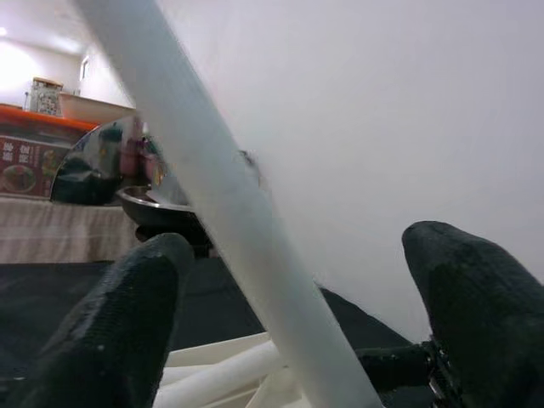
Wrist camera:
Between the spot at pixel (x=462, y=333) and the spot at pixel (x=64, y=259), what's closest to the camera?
The spot at pixel (x=462, y=333)
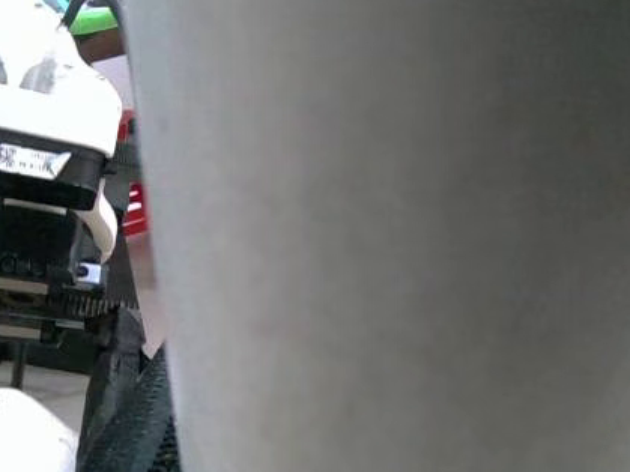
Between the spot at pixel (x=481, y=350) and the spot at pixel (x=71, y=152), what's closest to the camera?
The spot at pixel (x=481, y=350)
